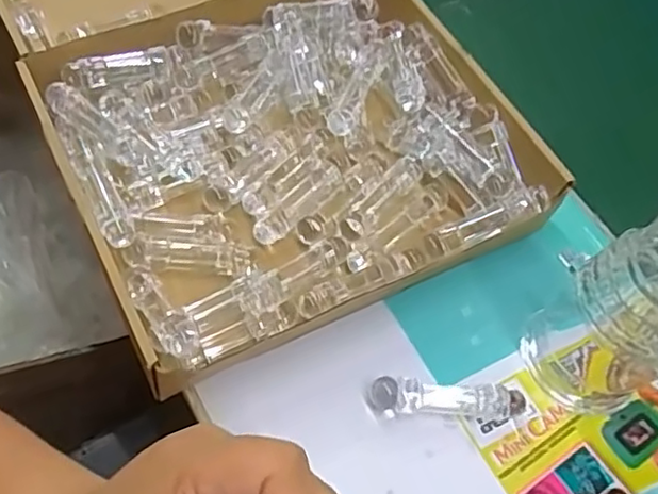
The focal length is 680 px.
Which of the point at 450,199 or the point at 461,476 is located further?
the point at 450,199

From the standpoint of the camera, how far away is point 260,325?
1.458 feet

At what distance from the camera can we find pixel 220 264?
0.473 m

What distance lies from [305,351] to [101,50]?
27.8cm

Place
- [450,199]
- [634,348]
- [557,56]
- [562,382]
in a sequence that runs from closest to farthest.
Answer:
[634,348] → [562,382] → [450,199] → [557,56]

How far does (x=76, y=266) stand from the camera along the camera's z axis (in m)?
0.698

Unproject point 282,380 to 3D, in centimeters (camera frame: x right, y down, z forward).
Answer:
(-3.1, 8.8, 44.3)

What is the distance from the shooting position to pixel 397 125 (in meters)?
0.542

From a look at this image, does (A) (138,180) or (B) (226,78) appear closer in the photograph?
(A) (138,180)

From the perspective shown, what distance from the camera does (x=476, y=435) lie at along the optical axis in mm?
443

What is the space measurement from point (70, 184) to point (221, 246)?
110 mm

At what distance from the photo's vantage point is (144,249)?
462 mm

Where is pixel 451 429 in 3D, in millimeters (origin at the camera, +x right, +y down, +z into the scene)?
(77, 116, 440)

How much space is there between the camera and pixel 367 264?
483mm

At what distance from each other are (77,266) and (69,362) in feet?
0.635

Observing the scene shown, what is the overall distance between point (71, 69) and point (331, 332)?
0.914 feet

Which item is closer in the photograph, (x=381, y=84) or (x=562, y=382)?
(x=562, y=382)

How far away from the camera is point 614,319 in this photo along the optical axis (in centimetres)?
38.8

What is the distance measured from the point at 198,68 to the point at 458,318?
27.5 cm

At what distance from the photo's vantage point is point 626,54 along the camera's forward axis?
0.852m

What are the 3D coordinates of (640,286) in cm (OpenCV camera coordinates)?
(16.3, 2.2, 37.7)

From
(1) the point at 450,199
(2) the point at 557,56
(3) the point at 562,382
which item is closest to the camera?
(3) the point at 562,382

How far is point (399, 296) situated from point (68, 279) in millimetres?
382
